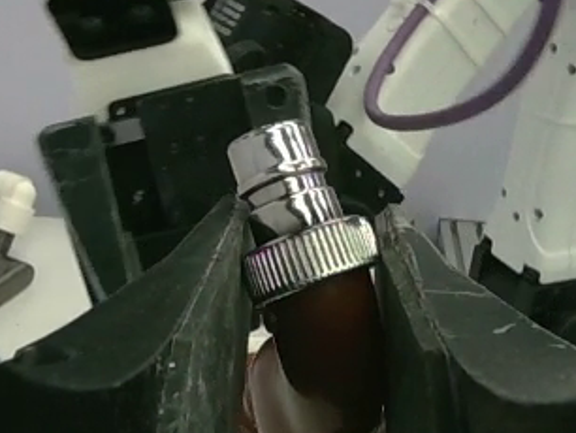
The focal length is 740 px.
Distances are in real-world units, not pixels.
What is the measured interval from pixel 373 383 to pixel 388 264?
0.025 meters

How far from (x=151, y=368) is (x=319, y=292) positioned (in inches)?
2.31

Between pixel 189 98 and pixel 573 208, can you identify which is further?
pixel 573 208

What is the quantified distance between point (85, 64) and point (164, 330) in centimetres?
20.6

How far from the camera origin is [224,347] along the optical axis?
10.6cm

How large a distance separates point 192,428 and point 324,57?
0.297 metres

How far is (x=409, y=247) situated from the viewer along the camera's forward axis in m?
0.116

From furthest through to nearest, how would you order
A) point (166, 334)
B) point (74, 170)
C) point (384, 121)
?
point (384, 121) > point (74, 170) > point (166, 334)

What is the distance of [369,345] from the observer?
0.130 metres

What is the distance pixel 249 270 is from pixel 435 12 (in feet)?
0.963

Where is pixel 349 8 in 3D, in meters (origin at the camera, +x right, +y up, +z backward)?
(0.066, 0.222, -0.766)

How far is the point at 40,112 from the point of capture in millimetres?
871

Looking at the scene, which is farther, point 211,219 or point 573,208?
point 573,208

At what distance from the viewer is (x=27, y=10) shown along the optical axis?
81.3 cm

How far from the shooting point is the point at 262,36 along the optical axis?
0.337 m

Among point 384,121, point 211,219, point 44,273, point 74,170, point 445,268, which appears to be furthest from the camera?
point 44,273

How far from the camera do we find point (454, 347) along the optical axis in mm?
80

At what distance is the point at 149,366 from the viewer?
0.071 m

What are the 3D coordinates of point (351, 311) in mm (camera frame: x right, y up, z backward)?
(11, -16, -128)

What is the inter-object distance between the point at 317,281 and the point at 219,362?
2.8 centimetres

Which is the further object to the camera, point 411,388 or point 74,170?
point 74,170

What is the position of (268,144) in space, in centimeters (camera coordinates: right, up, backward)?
(-0.4, 1.4, -13.6)

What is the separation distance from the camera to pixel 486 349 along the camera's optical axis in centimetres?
8.0
